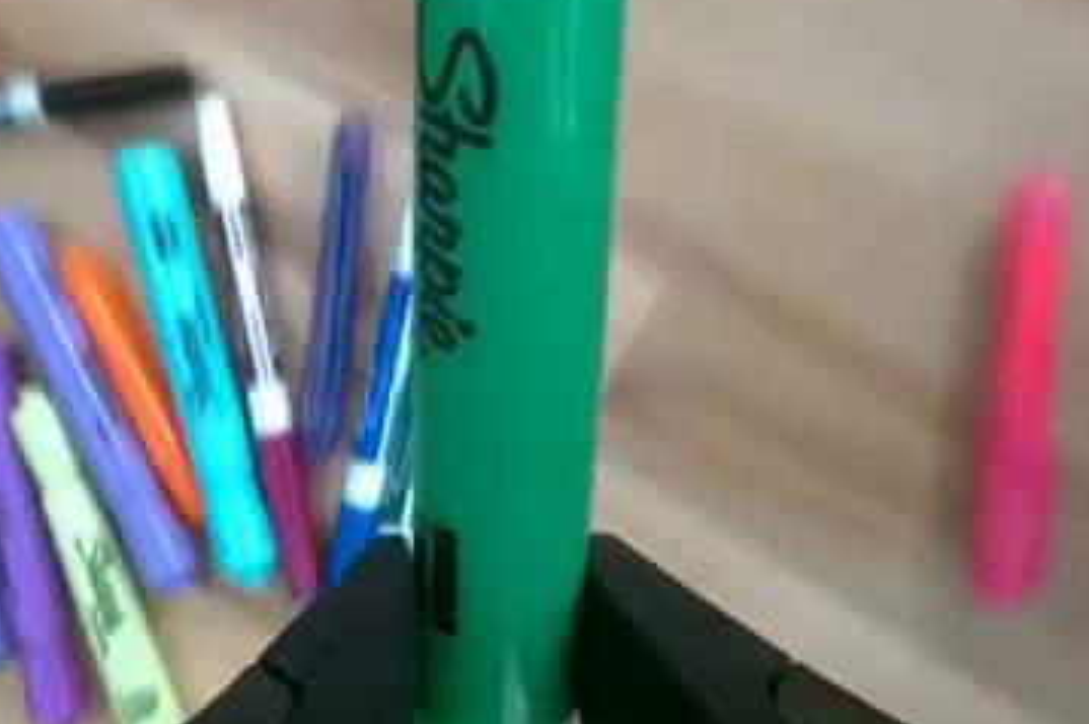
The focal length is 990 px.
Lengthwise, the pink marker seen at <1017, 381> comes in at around 9 cm.
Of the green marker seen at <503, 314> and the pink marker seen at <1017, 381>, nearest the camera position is the green marker.
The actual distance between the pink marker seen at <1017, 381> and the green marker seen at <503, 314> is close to 17 cm.
